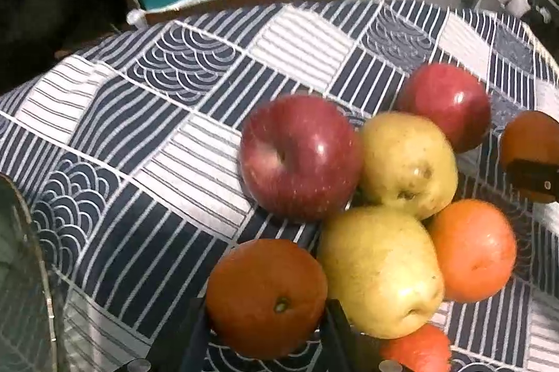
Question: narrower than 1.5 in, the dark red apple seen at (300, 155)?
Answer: No

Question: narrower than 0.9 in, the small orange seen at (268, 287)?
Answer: No

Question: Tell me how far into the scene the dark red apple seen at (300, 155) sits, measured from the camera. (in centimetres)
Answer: It's about 15.0 cm away.

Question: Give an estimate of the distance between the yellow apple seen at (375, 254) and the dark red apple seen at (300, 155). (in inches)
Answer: ~2.3 in

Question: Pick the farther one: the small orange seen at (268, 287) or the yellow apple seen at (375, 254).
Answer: The yellow apple lies farther out.

